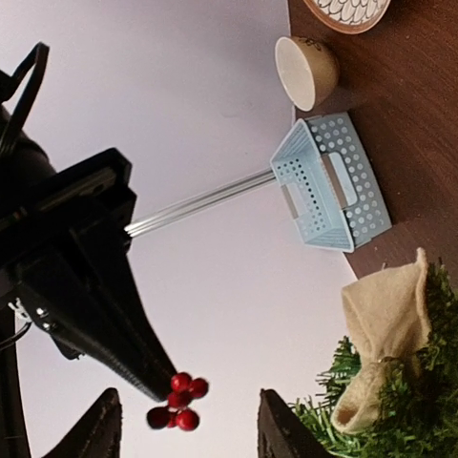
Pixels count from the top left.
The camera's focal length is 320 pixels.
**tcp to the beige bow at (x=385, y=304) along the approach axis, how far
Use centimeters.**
4.7 centimeters.

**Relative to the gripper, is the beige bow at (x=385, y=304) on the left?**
No.

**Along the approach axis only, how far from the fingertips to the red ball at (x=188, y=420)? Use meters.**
0.005 meters.

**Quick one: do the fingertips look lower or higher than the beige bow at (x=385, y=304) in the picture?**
Lower.

